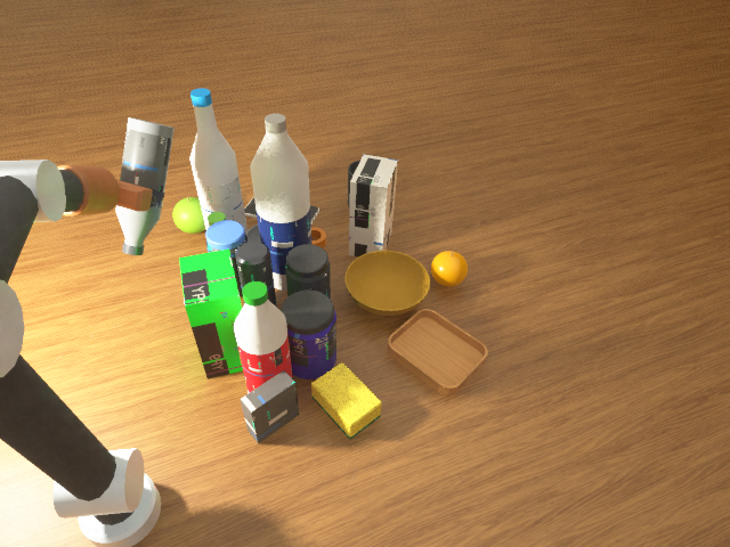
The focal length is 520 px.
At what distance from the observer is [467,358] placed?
2.734 ft

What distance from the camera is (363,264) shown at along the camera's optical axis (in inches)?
37.07

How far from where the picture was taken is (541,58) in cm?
171.6

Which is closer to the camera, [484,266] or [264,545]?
[264,545]

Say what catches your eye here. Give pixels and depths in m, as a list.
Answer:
- jar (310, 333): 0.719 m
- bottle (281, 195): 0.783 m
- box (372, 204): 0.902 m

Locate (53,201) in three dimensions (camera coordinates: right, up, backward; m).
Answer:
(-0.341, 0.079, -0.569)

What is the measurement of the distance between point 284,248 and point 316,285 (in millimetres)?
92

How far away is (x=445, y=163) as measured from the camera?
1.244m

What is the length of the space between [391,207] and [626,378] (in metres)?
0.490

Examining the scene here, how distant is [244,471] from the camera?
69.2 centimetres

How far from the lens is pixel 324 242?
1.009 meters

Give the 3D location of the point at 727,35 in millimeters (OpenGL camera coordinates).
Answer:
(1346, 884, -1932)

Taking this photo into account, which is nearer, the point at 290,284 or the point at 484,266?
the point at 290,284

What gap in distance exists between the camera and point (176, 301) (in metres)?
0.901

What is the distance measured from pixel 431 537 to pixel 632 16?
7.125ft

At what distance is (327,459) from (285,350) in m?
0.160

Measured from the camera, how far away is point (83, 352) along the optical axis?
818mm

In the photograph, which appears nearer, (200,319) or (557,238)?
(200,319)
